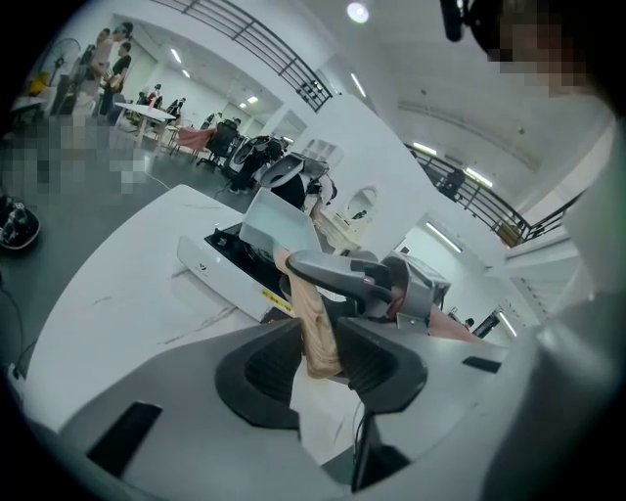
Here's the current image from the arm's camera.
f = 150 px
The spot at pixel (231,150) and the spot at pixel (367,165): which is further from the camera?
the spot at pixel (231,150)

Can you tell me which is farther away, the spot at pixel (401,236) or the spot at pixel (355,142)?
the spot at pixel (355,142)

Distance, the spot at pixel (387,355) to the spot at pixel (355,142)?
3.15 m

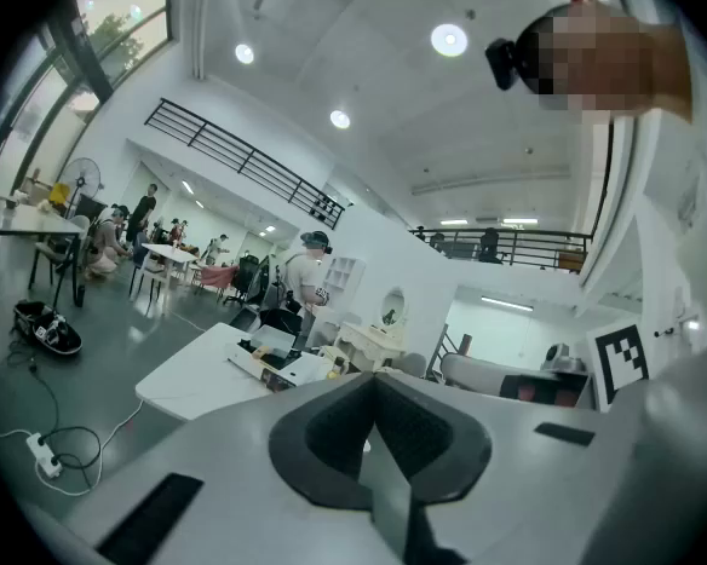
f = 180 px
The spot at pixel (323,143) and the spot at pixel (487,236): which is further from the camera?
the spot at pixel (323,143)

Can you tell me which is farther away, the spot at pixel (343,290) or the spot at pixel (391,298)?
the spot at pixel (343,290)

Distance, the spot at pixel (487,236) to the spot at pixel (268,209)?
5.19 m

